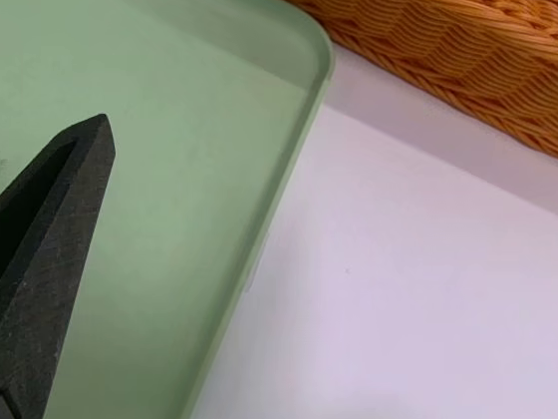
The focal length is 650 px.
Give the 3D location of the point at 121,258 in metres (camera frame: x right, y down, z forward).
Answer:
(-0.062, 0.019, 0.260)

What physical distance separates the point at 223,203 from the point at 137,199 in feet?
0.122

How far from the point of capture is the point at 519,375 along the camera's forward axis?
0.943ft

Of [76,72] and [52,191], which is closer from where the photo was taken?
[52,191]

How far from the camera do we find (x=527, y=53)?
0.283 metres

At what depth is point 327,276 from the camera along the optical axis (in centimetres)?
28.5

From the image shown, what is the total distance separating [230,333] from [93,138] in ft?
0.532

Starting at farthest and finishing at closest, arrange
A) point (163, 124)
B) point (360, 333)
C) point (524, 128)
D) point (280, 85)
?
point (524, 128), point (280, 85), point (163, 124), point (360, 333)

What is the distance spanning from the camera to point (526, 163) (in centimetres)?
35.7

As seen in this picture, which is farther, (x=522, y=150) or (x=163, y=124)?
(x=522, y=150)

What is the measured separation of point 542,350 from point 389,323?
0.252 ft

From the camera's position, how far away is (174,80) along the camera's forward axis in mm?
310

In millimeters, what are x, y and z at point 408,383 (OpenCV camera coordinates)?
(54, 71, 271)

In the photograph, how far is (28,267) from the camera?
0.083 m

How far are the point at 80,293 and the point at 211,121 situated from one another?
0.102 m

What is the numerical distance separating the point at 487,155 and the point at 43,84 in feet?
0.756

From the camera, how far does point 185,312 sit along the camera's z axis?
0.842ft

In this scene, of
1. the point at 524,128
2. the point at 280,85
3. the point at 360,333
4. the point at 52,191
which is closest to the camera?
the point at 52,191

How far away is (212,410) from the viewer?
0.243 meters

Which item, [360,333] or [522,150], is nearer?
[360,333]

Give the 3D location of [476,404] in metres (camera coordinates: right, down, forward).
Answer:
(0.083, 0.082, 0.275)

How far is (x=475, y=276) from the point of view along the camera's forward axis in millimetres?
308

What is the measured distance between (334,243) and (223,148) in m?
0.067
